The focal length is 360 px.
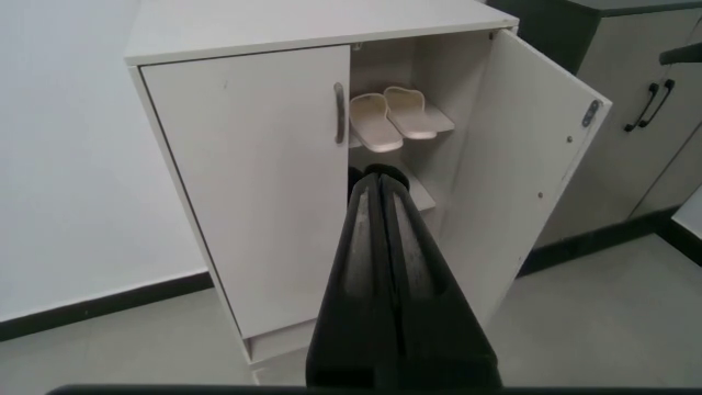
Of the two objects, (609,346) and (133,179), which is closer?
(133,179)

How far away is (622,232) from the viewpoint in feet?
4.254

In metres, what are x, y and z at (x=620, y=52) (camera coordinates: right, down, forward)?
(0.502, -0.277, 0.660)

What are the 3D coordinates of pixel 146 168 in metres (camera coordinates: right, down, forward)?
(-0.449, -0.075, 0.799)

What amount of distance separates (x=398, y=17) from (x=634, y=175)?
0.934 meters

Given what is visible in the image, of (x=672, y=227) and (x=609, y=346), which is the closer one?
(x=609, y=346)

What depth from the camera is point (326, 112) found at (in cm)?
52.3

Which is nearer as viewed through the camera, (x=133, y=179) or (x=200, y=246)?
(x=200, y=246)

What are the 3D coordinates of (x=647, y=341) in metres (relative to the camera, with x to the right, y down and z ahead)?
(0.911, 0.425, 1.088)

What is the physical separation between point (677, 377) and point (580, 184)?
2.099 ft

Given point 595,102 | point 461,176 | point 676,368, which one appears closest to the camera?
point 595,102

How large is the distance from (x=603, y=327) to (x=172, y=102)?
130.9cm

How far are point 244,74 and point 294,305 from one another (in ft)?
1.804

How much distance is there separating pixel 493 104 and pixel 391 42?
0.306 meters

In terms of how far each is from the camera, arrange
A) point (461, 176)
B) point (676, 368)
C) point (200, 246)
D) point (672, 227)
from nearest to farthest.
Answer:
point (200, 246) < point (461, 176) < point (676, 368) < point (672, 227)

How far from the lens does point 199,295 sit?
1088 mm

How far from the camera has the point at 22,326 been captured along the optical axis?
966 millimetres

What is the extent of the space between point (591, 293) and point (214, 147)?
4.141 ft

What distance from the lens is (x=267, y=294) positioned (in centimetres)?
75.9

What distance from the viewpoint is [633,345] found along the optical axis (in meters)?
1.076

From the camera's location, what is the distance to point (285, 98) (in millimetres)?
486

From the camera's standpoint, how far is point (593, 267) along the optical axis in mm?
1248

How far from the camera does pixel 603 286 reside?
3.935ft
